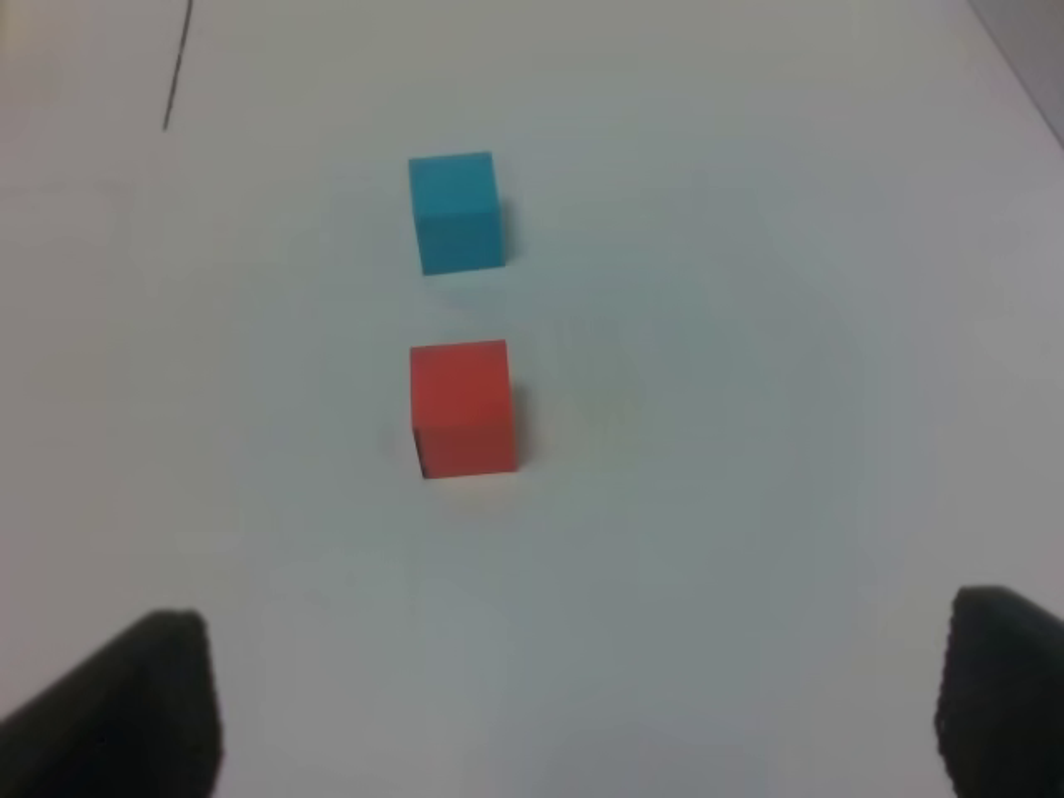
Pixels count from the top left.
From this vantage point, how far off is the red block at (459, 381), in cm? 39.5
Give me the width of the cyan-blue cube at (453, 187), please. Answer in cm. 4.0
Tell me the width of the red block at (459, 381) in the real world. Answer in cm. 3.8
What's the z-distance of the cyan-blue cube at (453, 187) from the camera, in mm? 468
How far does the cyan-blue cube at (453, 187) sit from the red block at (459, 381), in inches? 4.6
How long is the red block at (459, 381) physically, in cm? 5.4
